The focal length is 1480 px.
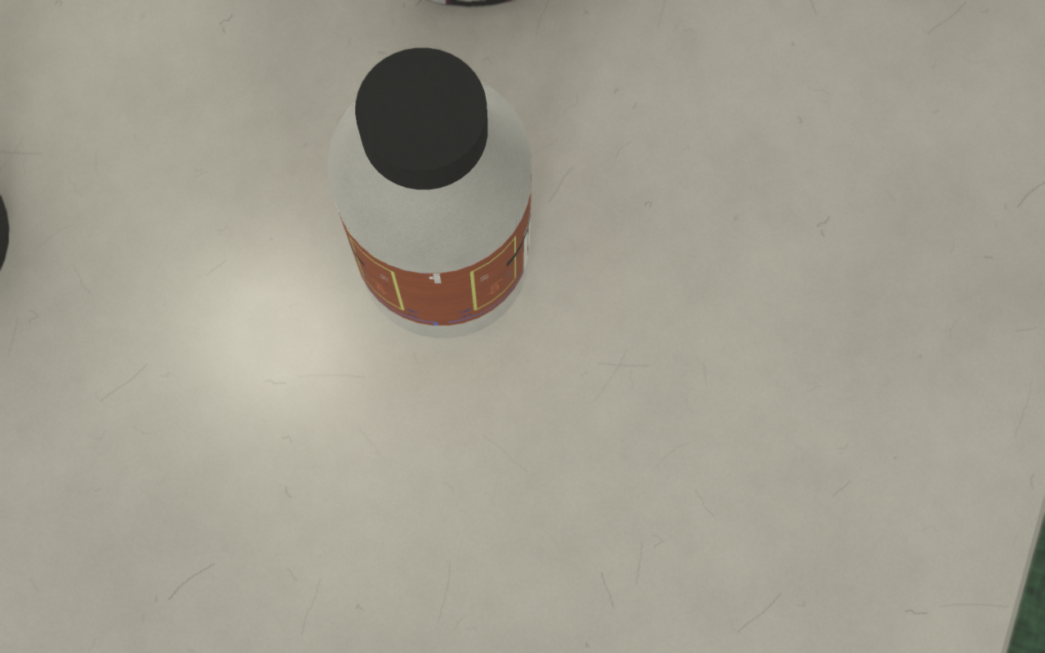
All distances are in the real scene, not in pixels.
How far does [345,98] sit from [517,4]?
6.2 cm

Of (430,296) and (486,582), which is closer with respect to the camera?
(430,296)

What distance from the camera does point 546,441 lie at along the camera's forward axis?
1.417 feet

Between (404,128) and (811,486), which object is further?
(811,486)

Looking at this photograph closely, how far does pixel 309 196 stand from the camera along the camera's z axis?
0.451 meters

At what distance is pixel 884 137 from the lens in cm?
45.6

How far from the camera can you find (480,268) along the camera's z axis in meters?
0.382

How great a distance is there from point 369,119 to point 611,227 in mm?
130

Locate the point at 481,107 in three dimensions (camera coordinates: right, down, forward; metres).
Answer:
(-0.009, -0.050, 0.336)

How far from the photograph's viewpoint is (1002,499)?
0.428 meters

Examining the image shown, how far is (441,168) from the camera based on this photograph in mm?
334

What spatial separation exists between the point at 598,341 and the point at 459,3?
115 mm

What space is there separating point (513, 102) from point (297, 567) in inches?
6.12

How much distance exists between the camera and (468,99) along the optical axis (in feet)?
1.105

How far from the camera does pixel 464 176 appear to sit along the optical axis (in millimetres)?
348

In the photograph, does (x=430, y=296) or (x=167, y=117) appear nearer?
(x=430, y=296)

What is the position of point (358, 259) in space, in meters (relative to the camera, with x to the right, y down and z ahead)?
(-0.044, -0.018, 0.398)

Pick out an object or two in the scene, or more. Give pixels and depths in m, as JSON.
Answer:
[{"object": "bottle", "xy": [433, 193], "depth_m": 0.348}]
